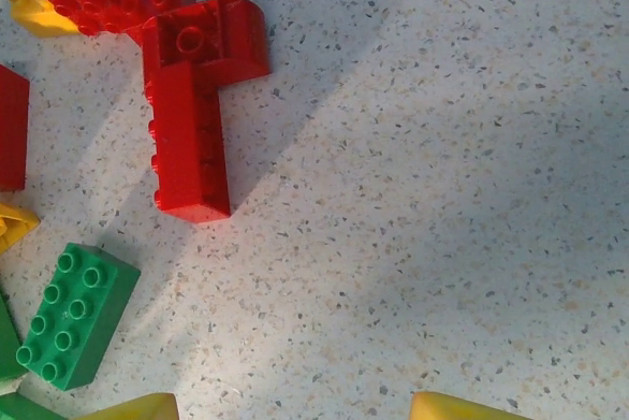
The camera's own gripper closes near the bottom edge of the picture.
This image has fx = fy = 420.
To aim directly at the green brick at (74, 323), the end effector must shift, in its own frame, down.
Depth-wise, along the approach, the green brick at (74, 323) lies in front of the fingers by 9 cm.
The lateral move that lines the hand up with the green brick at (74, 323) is 10 cm to the left.
